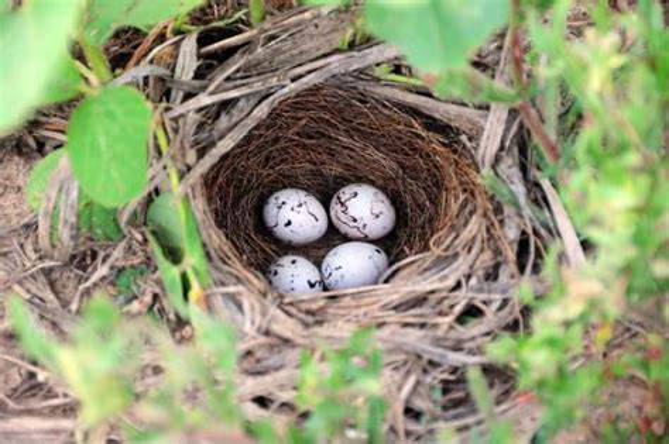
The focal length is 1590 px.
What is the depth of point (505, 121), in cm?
45.7
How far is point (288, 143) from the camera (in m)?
0.53
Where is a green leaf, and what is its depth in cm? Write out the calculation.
Location: (110, 145)
Endpoints: (107, 206), (113, 88)
Span in the image = sqrt((113 - 107)^2 + (206 - 88)^2) = 118 px
Actual span ≈ 3.2 cm
Depth = focal length * actual span / span in the image = 1590 * 3.2 / 118 = 43.1 cm
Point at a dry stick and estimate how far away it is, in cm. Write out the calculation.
Location: (282, 93)
Endpoints: (178, 195), (387, 45)
Span in the image = sqrt((387 - 178)^2 + (195 - 45)^2) = 257 px
Actual span ≈ 7.6 cm
Depth = focal length * actual span / span in the image = 1590 * 7.6 / 257 = 47.0 cm
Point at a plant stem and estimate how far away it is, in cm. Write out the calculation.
Location: (181, 210)
Endpoints: (157, 113), (201, 307)
Span in the image = sqrt((201 - 157)^2 + (307 - 113)^2) = 199 px
Actual span ≈ 5.4 cm
Depth = focal length * actual span / span in the image = 1590 * 5.4 / 199 = 43.1 cm
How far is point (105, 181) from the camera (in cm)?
42.4
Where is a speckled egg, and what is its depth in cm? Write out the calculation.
Location: (353, 265)
Endpoints: (322, 274), (387, 257)
Span in the image = sqrt((387 - 322)^2 + (274 - 257)^2) = 67 px
Actual span ≈ 2.2 cm
Depth = focal length * actual span / span in the image = 1590 * 2.2 / 67 = 52.2 cm
